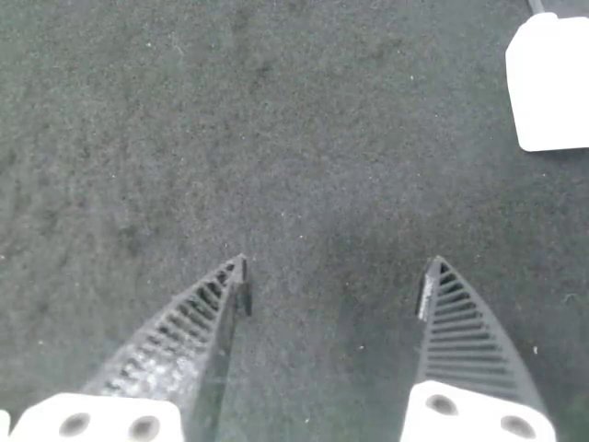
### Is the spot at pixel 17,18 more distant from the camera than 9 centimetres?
yes

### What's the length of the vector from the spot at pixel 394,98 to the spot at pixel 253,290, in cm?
10.1 centimetres

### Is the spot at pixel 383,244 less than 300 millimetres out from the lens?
yes

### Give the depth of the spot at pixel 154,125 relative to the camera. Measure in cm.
19.0 centimetres

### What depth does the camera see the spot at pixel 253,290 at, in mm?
164 millimetres

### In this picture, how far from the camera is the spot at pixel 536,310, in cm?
15.0 centimetres

